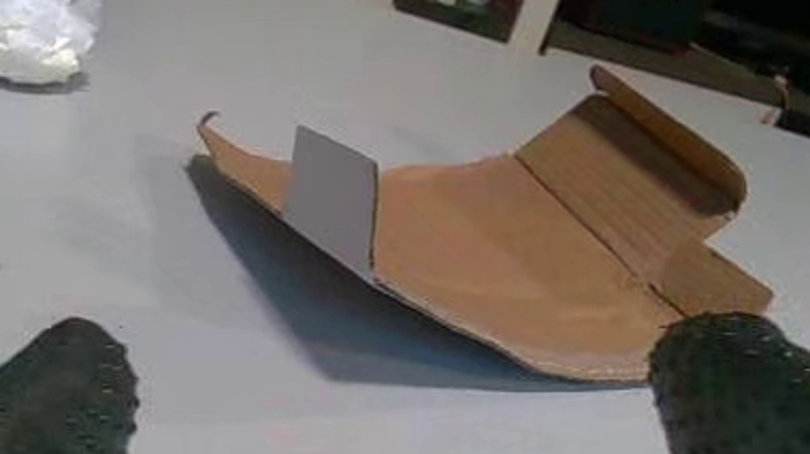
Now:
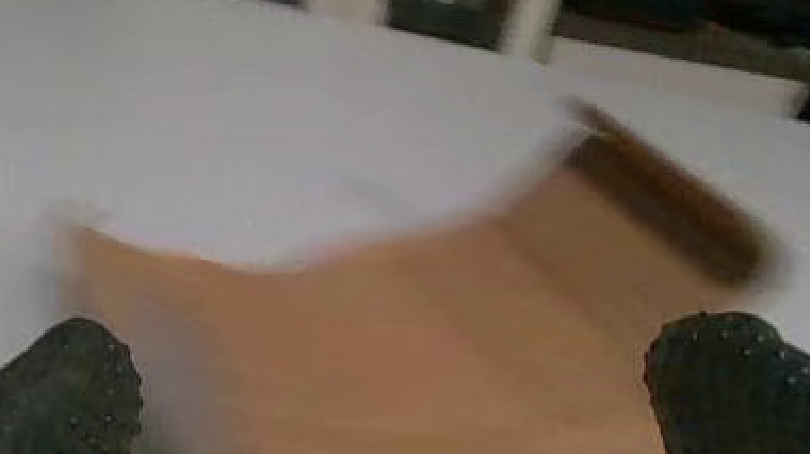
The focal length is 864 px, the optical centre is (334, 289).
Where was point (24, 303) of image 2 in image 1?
[148, 177]
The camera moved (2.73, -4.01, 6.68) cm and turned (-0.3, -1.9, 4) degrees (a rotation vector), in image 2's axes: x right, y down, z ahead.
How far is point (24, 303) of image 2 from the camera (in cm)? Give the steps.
Same point in image 1: (148, 177)
Lens distortion: small
Without the rotation = (148, 177) rotated by (0.3, 1.9, -4) degrees = (170, 185)
Shift in x = 170 - 24 = 146 px
Pixels from centre = 170 - 334 = -164 px
Depth = (focal length * move right - pixels from centre * move ahead) / shift = (864 * 2.73 - (-164) * 6.68) / 146 = (2358.72 - (-1095.52)) / 146 = 3454.24 / 146 = 23.7 cm
